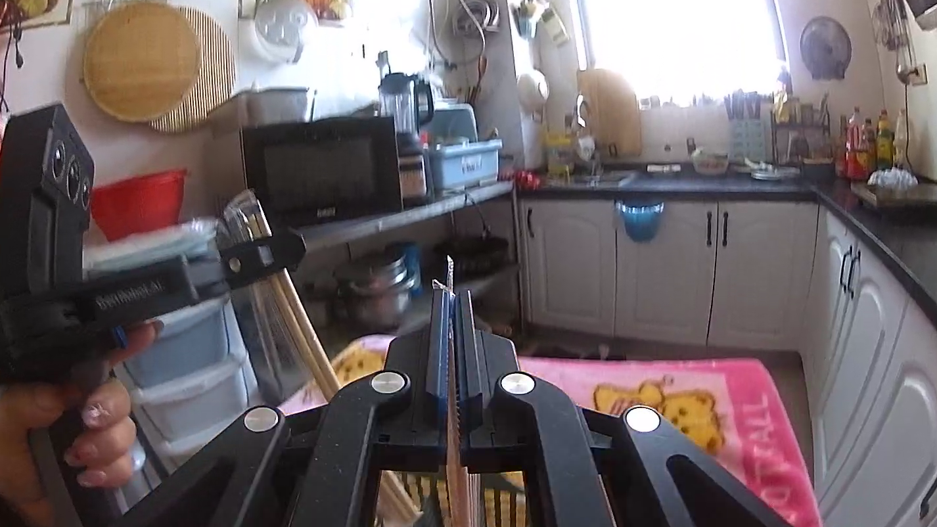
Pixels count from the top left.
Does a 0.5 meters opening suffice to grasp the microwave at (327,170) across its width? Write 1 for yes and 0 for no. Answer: 1
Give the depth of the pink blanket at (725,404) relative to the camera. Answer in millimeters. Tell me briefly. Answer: The pink blanket at (725,404) is at a depth of 447 millimeters.
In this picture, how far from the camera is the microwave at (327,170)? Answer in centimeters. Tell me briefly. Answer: The camera sees the microwave at (327,170) at a depth of 95.1 centimeters.
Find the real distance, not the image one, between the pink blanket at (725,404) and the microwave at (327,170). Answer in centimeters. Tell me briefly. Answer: Between the pink blanket at (725,404) and the microwave at (327,170), the distance is 95.3 centimeters.
